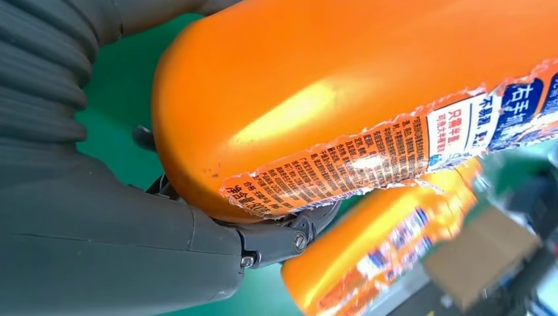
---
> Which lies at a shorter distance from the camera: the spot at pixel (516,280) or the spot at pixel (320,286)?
The spot at pixel (320,286) is nearer.
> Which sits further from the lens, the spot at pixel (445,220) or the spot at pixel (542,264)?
It would be the spot at pixel (542,264).
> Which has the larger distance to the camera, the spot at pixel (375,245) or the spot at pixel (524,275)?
The spot at pixel (524,275) lies farther out.
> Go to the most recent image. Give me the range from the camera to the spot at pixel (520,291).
Close to 564 mm.
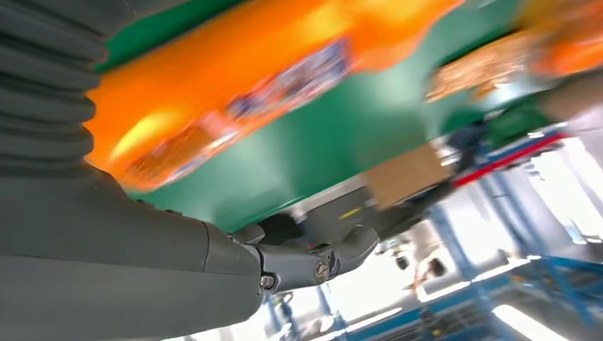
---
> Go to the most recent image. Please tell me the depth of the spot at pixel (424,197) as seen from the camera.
I'd estimate 808 mm.
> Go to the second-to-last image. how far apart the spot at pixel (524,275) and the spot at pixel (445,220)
I'd say 397 mm.
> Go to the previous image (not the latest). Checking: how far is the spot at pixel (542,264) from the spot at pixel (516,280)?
55 mm or so.
